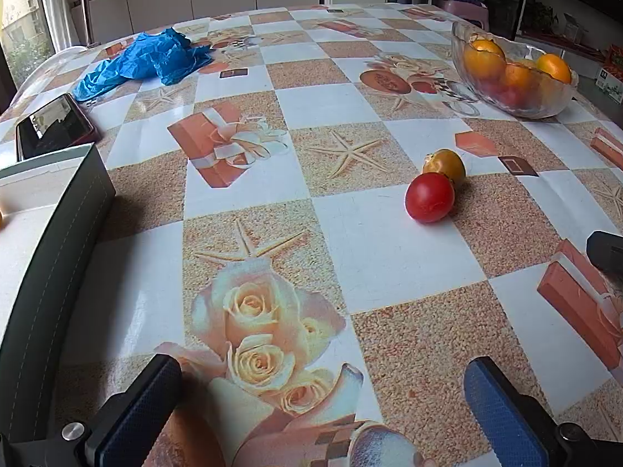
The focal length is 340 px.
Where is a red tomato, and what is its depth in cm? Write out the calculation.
Location: (431, 193)
Opposite edges: (429, 172), (429, 222)
Size in the image = 222 - 172 = 50 px
Actual size ≈ 2.3 cm
Depth = focal length · actual size / size in the image = 340 · 2.3 / 50 = 15.6 cm
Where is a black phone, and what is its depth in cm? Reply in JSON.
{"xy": [59, 126], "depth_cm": 21.8}
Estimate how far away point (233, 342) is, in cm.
12.0
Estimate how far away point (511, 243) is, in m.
0.151
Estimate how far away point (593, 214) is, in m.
0.170
